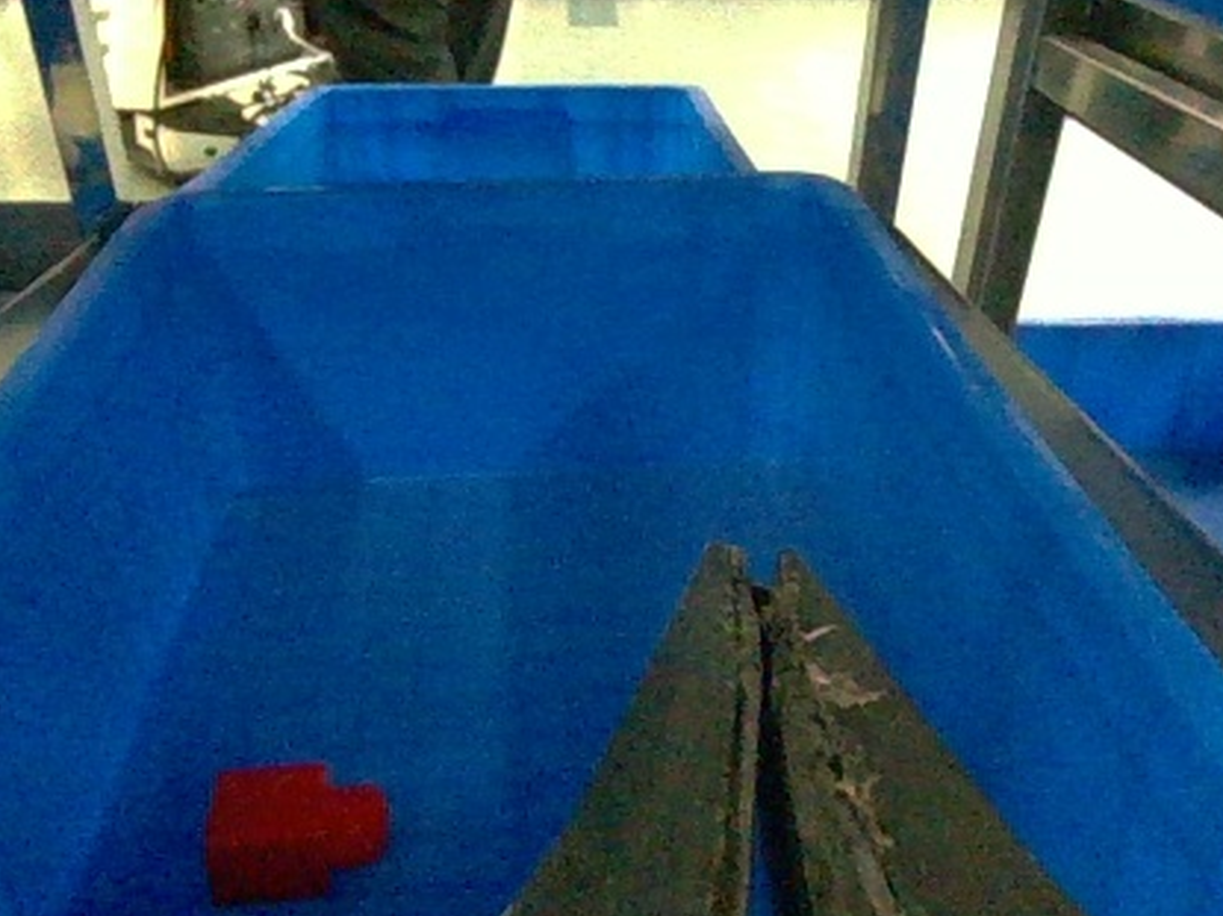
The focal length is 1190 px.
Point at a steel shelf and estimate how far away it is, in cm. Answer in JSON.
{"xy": [1003, 104], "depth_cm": 96.1}
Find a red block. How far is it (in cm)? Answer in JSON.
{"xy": [287, 829], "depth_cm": 37.9}
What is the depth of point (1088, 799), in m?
0.29
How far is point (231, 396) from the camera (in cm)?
56.5
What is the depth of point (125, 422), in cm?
45.0
